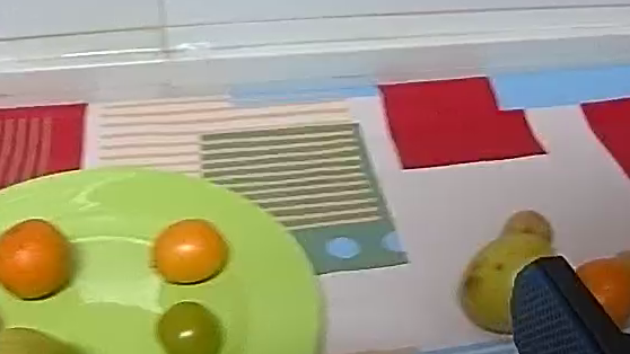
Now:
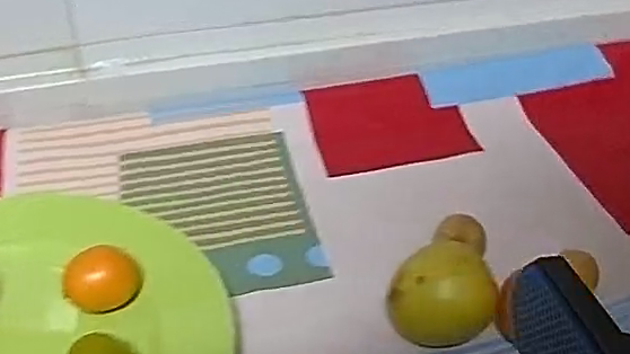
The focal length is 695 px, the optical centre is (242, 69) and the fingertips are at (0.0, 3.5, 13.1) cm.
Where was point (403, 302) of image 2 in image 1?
[479, 289]
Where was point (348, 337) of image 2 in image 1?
[423, 319]
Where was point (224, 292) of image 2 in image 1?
[310, 270]
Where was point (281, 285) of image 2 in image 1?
[360, 268]
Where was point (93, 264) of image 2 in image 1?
[183, 236]
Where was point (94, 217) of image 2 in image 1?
[182, 192]
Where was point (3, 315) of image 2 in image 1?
[88, 282]
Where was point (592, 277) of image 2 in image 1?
out of view
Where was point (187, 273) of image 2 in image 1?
[274, 250]
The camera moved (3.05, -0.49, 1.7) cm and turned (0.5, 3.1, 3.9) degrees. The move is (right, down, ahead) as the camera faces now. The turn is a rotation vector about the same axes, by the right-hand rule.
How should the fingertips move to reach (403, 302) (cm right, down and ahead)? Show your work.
Same point in image 1: (479, 289)
Lens distortion: too large to triangulate
Depth by eye ≈ 28.6 cm
Right of the camera ≈ 7.0 cm
Down from the camera ≈ 10.2 cm
From the fingertips = (right, down, depth) − fingertips = (7.0, 10.2, 28.6) − (0.0, 3.5, 13.1) = (7.0, 6.7, 15.5) cm
Would the fingertips close on that exact spot? no
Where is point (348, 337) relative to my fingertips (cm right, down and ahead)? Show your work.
Same point in image 1: (423, 319)
Lens distortion: too large to triangulate
Depth by eye ≈ 30.8 cm
Right of the camera ≈ 5.0 cm
Down from the camera ≈ 12.7 cm
From the fingertips = (right, down, depth) − fingertips = (5.0, 12.7, 30.8) − (0.0, 3.5, 13.1) = (5.0, 9.2, 17.7) cm
Would the fingertips close on that exact spot? no
